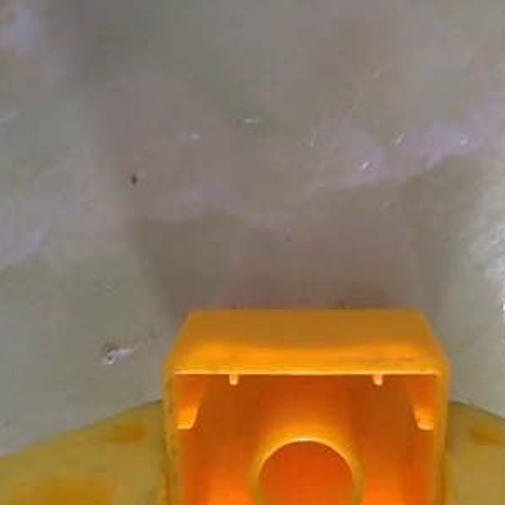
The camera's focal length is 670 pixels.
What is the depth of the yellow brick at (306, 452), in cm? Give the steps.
True size ≈ 3.0 cm
Opposite edges: (170, 452), (442, 452)
Size in the image = 442 − 170 = 272 px
Depth = focal length × true size ÷ size in the image = 670 × 3.0 ÷ 272 = 7.4 cm
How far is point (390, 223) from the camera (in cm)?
9.5
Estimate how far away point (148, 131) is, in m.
0.093
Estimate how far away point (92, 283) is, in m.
0.096
